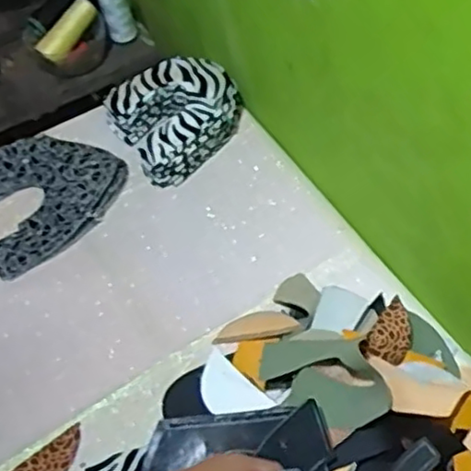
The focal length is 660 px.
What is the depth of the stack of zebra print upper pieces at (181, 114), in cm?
92.3
